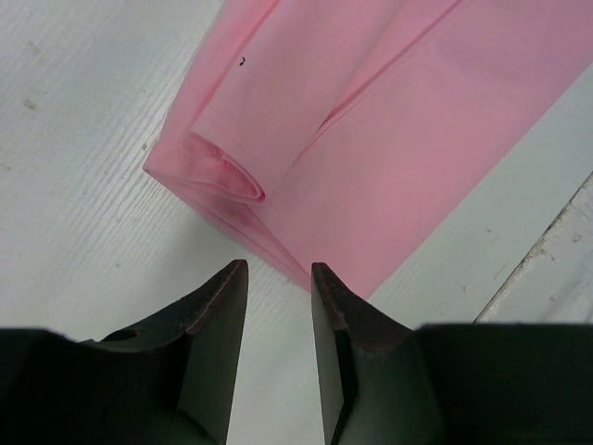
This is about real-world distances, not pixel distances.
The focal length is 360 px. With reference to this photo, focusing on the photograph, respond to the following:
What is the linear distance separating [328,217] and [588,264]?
225 mm

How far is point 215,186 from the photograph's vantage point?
0.739 feet

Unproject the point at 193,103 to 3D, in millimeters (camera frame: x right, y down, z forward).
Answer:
(-58, -73, 211)

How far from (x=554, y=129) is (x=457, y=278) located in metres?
0.128

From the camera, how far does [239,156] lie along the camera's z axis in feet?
0.735

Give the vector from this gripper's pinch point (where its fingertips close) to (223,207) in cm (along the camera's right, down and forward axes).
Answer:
(-3.8, -3.0, 8.0)

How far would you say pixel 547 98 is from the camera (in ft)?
0.827

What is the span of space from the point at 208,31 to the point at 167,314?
0.587 feet

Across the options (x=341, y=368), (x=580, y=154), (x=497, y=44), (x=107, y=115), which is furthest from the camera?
(x=580, y=154)

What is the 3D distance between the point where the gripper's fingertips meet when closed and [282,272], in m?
0.097

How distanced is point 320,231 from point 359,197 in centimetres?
3.5

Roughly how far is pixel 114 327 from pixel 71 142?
0.385ft

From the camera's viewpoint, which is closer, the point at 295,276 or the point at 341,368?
the point at 341,368

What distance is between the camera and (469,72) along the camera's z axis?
0.783 feet

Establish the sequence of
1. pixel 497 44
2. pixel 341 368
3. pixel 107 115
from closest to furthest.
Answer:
pixel 341 368 < pixel 107 115 < pixel 497 44

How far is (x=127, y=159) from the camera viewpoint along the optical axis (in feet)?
0.700

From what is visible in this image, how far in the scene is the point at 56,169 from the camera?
0.208 m

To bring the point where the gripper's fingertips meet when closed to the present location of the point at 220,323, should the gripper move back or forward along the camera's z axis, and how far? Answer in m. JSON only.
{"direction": "back", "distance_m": 0.047}

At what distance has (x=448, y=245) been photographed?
264 mm

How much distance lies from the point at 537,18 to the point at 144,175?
0.275 m

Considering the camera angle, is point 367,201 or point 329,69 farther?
point 367,201

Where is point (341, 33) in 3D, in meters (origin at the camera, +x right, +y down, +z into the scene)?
(0.030, -0.119, 0.220)

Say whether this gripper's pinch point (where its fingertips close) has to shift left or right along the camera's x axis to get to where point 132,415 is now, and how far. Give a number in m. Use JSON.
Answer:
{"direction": "left", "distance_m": 0.019}

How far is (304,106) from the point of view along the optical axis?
0.225m

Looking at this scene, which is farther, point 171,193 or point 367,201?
point 367,201

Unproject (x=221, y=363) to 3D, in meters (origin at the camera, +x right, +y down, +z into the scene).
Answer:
(-0.021, 0.040, 0.105)

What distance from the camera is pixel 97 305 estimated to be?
0.228m
